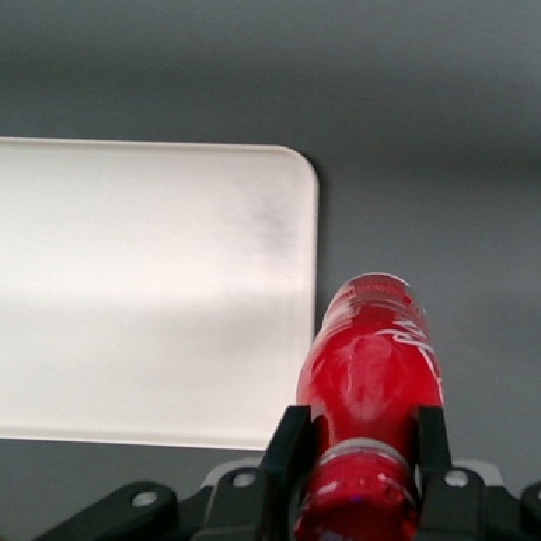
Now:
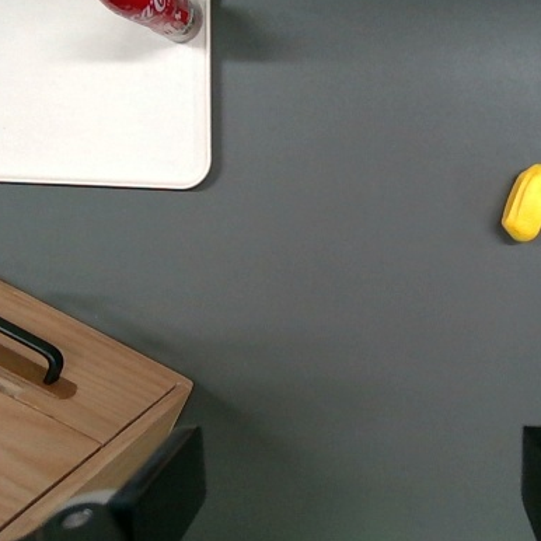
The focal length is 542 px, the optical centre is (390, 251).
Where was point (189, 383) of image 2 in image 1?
out of view
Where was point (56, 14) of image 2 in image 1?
[120, 234]
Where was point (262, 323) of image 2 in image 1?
out of view
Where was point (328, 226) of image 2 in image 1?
hidden
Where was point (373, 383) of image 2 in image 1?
out of view
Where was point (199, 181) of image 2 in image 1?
hidden
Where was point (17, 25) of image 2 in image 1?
[71, 246]
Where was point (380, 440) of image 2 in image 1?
out of view
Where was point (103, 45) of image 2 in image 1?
[177, 271]
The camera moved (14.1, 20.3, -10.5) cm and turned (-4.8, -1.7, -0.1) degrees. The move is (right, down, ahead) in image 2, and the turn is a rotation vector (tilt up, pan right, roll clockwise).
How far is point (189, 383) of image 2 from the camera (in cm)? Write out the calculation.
Match in image 1: out of view, so can't triangulate
Estimated depth: about 63.5 cm
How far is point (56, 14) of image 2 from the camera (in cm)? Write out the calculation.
Match in image 1: (120, 234)
Lens distortion: small
With the camera's turn undone = (120, 234) rotated by (4.8, 1.7, 0.1) degrees = (138, 188)
Parallax in y = 188 - 14 = 174 px
Pixels from centre = 188 - 251 = -63 px
Depth = (focal length * move down - pixels from centre * move ahead) / parallax = (542 * 20.3 - (-63) * (-10.5)) / 174 = (11002.6 - 661.5) / 174 = 10341.1 / 174 = 59.4 cm
